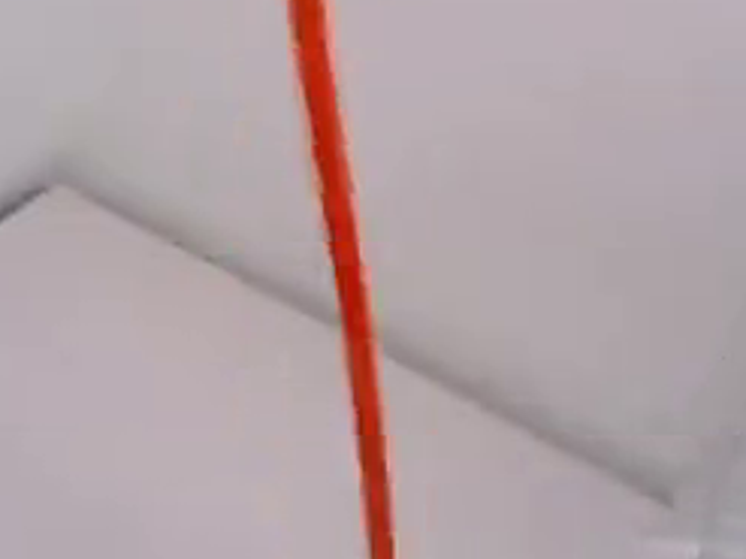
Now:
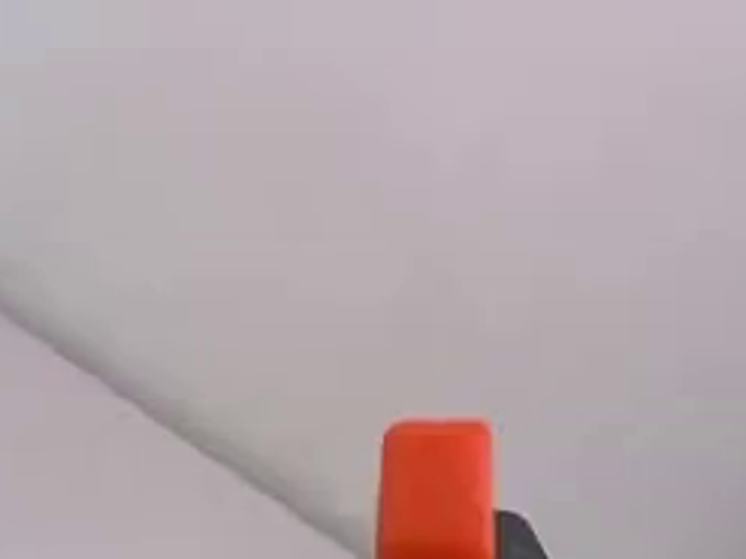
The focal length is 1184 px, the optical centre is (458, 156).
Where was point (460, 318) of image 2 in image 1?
[510, 157]
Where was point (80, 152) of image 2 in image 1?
[131, 29]
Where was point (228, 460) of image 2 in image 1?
[301, 308]
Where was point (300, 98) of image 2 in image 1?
out of view
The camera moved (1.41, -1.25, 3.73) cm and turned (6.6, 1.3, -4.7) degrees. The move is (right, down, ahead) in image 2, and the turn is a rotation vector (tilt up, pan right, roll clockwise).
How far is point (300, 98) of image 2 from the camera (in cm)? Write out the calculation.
In image 1: out of view, so can't triangulate
Depth ≈ 92.7 cm
